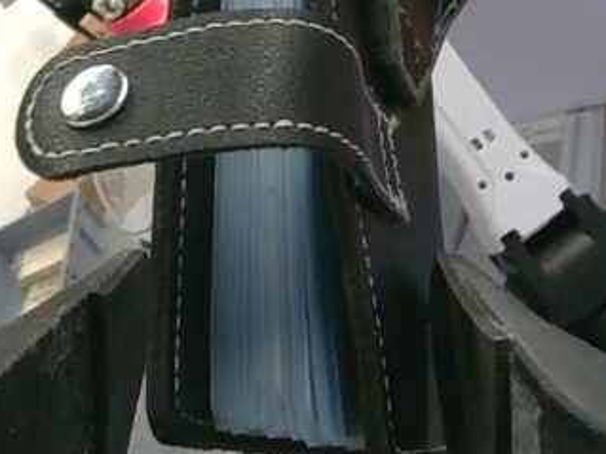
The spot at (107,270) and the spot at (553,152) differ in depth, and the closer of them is the spot at (107,270).
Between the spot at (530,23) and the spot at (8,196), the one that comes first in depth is the spot at (530,23).
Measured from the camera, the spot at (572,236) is 0.527 metres away.
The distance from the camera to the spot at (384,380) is 0.117 metres.
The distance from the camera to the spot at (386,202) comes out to 0.124 metres.
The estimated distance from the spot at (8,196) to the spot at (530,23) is 2.229 metres.
